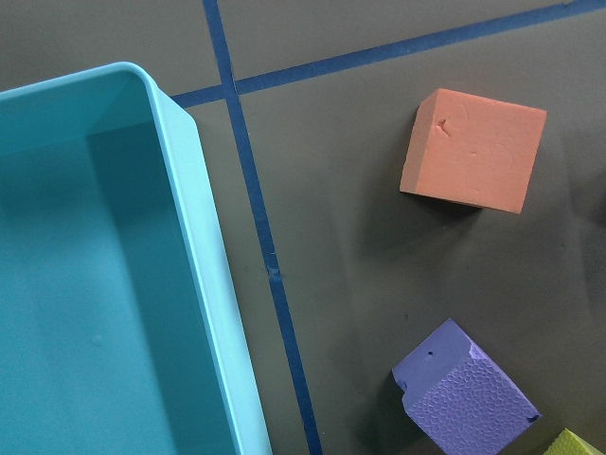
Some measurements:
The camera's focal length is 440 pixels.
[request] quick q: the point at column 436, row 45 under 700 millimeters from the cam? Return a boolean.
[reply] true
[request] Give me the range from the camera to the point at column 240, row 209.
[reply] I'd say 31.9 centimeters.
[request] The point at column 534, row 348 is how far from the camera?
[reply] Close to 32.4 centimeters.
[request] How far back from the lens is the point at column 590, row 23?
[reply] That's 29.4 centimeters.
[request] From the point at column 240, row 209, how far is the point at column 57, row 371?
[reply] It comes to 19.0 centimeters.
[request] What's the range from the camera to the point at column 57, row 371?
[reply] Approximately 33.8 centimeters.
